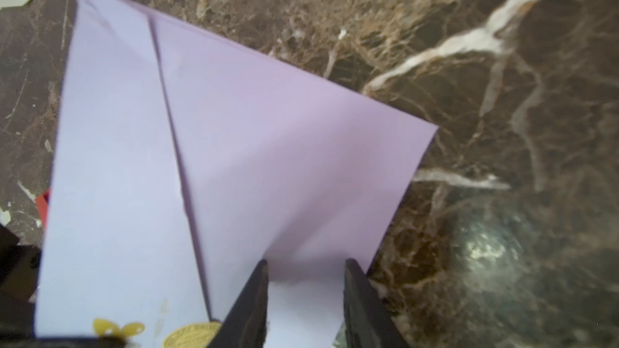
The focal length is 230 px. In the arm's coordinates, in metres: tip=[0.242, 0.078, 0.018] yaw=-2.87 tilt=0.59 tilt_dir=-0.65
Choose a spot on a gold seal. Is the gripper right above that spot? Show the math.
Gold seal: at (197, 331)
Going straight down, the gripper lands at: (310, 267)
Offset right in the picture ≈ -0.054 m
Offset up in the picture ≈ -0.035 m
Picture right, in the arm's axes = (cos(yaw), sin(yaw)) = (cos(-2.87), sin(-2.87)) = (-0.963, -0.268)
Picture up, in the arm's axes = (-sin(yaw), cos(yaw)) = (0.268, -0.963)
Move = offset right · picture right + offset up · picture up = -0.054 · (-0.963, -0.268) + (-0.035) · (0.268, -0.963) = (0.043, 0.048) m
New position = tip + move = (0.242, 0.078) + (0.043, 0.048) = (0.285, 0.126) m
Distance to move = √(0.043² + 0.048²) = 0.064 m
Lined up (within 0.02 m)? 0.064 ≥ 0.02, so no
